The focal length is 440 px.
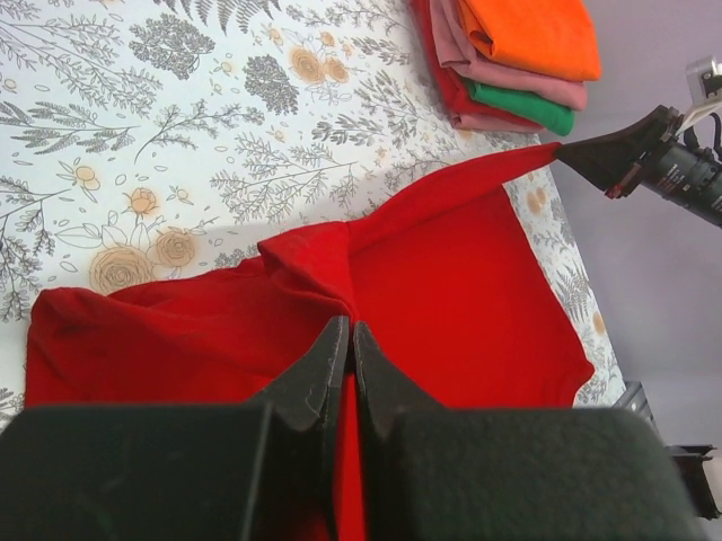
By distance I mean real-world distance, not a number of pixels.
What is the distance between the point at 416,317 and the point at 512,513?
43.1 centimetres

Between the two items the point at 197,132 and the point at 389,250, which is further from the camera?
the point at 389,250

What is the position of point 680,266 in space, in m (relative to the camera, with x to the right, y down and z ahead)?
(0.524, -0.013, 0.697)

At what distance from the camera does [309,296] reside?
19.5cm

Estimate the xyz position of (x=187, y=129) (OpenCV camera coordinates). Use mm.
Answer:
(-129, -114, 346)

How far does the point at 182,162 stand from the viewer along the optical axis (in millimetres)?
336

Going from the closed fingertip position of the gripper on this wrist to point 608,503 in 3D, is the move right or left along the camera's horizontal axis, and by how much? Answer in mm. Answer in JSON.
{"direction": "right", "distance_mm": 18}

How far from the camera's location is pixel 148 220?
0.31 metres

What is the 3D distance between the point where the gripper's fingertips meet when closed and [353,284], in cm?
26.2

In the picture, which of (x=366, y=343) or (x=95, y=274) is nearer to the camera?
(x=366, y=343)

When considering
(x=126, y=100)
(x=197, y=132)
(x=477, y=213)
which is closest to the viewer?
(x=126, y=100)

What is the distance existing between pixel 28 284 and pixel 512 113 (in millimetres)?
607

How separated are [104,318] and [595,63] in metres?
0.69

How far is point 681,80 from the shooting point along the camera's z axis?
662 millimetres

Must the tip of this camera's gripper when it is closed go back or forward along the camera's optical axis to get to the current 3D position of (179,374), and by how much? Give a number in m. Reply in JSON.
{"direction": "forward", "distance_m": 0.130}

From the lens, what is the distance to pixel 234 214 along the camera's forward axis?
0.35 metres

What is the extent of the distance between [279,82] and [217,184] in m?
0.14

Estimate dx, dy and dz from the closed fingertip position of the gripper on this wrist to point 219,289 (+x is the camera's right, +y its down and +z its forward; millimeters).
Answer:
(-90, -8, 153)

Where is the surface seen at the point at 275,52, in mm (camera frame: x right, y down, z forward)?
(-74, -216, 428)

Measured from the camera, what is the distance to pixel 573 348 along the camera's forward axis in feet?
2.08

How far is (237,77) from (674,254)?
70.6 cm

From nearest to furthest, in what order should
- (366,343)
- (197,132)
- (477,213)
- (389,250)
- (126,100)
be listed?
(366,343) → (126,100) → (197,132) → (389,250) → (477,213)

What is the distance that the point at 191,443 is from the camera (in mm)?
31

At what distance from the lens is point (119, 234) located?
293 mm

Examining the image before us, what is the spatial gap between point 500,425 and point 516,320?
1.904 ft

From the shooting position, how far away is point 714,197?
0.47 m

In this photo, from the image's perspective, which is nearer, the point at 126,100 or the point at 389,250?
the point at 126,100
